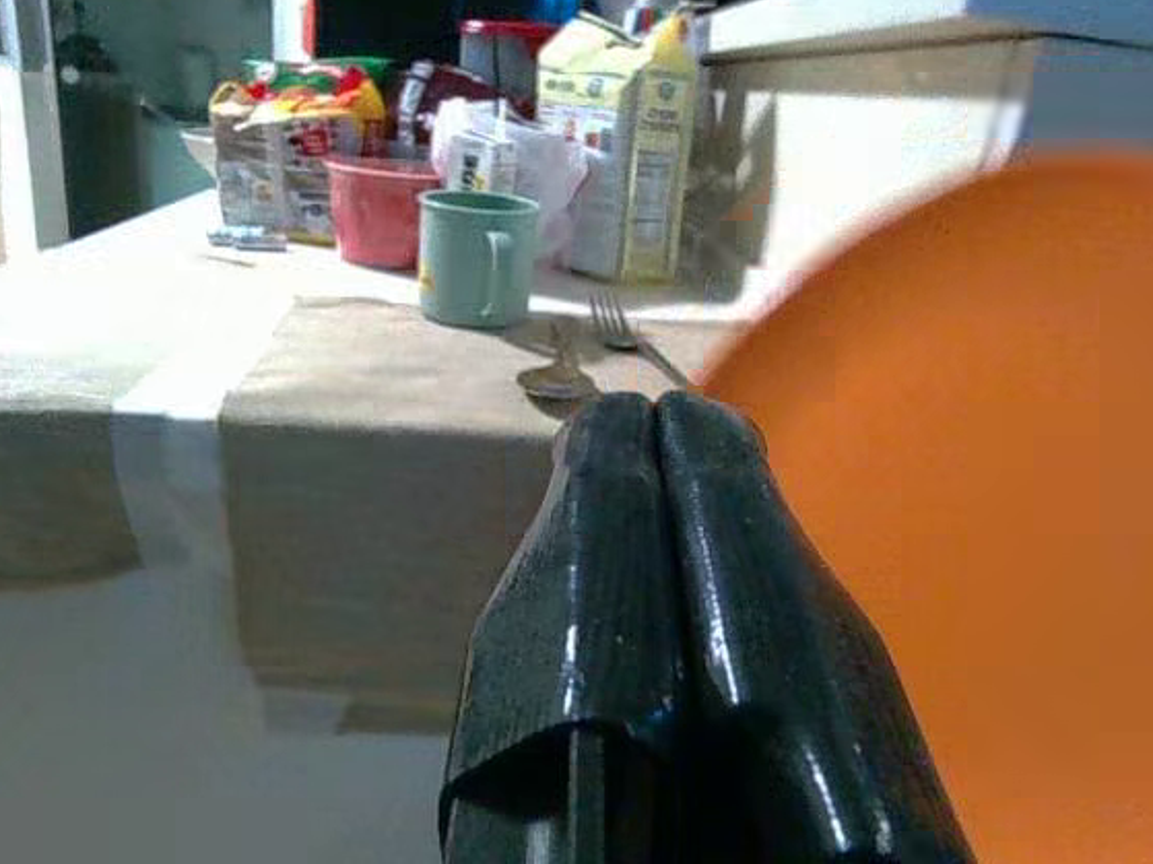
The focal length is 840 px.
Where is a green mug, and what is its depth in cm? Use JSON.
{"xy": [477, 236], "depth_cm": 54.1}
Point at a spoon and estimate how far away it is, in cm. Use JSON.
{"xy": [559, 380], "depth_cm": 46.4}
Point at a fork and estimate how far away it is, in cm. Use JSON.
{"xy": [615, 328], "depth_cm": 59.2}
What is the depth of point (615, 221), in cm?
72.8
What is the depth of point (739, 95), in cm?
79.3
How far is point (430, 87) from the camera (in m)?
0.800
